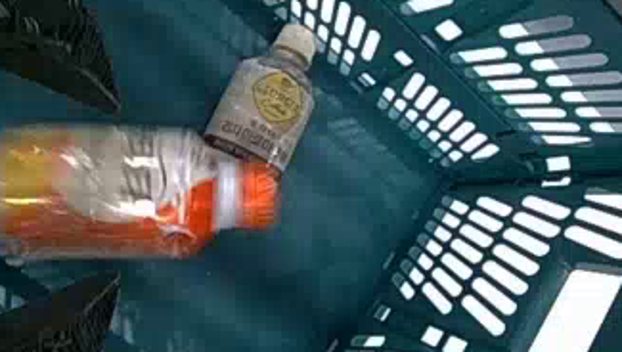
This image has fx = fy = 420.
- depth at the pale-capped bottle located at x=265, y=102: 29 centimeters
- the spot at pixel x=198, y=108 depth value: 32 centimeters
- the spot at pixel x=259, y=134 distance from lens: 28 centimeters
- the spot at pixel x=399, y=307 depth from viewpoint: 33 centimeters
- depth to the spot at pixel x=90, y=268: 29 centimeters
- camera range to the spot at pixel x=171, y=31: 32 centimeters
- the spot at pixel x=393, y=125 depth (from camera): 37 centimeters
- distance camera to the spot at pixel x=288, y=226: 35 centimeters
